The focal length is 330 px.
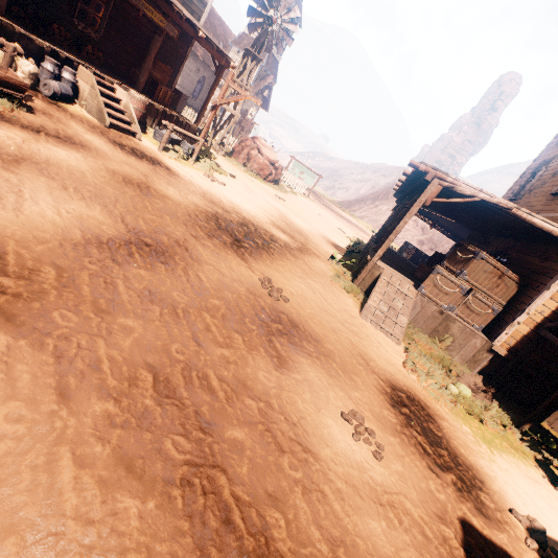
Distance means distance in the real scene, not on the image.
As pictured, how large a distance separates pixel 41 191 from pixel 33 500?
12.5 feet

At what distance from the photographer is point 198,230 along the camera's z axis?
20.8 feet

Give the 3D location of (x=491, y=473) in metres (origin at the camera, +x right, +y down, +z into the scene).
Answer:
(2.99, 2.75, 4.70)

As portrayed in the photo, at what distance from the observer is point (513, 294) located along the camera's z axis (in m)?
9.44

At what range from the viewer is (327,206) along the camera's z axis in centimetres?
3916

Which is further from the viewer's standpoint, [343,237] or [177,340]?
[343,237]

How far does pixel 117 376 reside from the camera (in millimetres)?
2487

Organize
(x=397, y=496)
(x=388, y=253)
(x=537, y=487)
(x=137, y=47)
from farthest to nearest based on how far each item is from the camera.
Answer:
(x=388, y=253) > (x=137, y=47) > (x=537, y=487) > (x=397, y=496)

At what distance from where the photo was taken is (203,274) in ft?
15.8

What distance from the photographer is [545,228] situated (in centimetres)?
822

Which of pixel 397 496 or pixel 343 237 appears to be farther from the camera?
pixel 343 237

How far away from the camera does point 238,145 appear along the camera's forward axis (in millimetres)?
21872

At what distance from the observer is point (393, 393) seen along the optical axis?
5128 millimetres

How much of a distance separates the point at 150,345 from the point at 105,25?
497 inches

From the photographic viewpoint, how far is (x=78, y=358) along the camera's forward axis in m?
2.41

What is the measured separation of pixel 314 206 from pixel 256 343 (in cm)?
2458

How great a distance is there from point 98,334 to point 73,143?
5476mm

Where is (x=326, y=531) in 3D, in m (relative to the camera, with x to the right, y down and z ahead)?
(0.34, 1.84, 2.39)

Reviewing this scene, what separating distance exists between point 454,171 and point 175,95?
3227 inches

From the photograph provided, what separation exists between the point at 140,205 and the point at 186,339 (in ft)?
11.0

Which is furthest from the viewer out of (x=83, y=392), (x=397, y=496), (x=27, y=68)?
(x=27, y=68)

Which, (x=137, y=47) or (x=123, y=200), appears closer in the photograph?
(x=123, y=200)

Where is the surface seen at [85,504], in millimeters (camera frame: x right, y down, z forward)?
(-1012, 1176, 1696)
